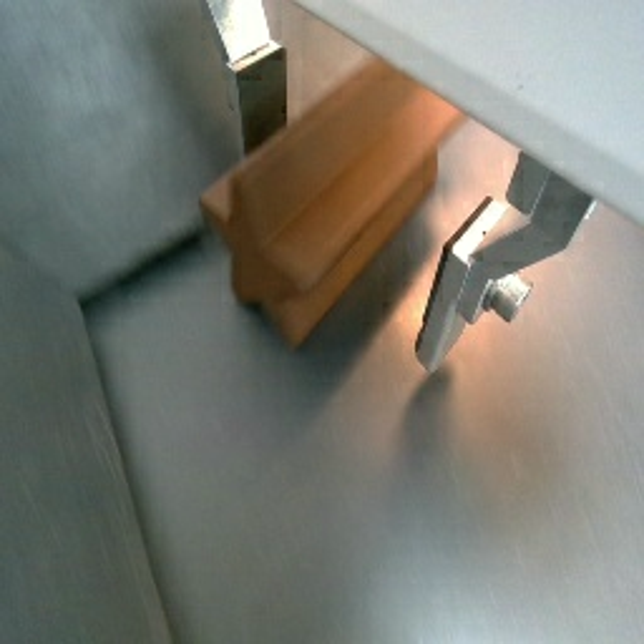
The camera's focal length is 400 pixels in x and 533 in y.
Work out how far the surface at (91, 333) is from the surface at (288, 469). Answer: Roughly 0.092 m
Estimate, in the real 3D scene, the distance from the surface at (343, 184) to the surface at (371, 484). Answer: Roughly 0.073 m
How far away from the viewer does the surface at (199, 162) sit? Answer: Roughly 0.170 m
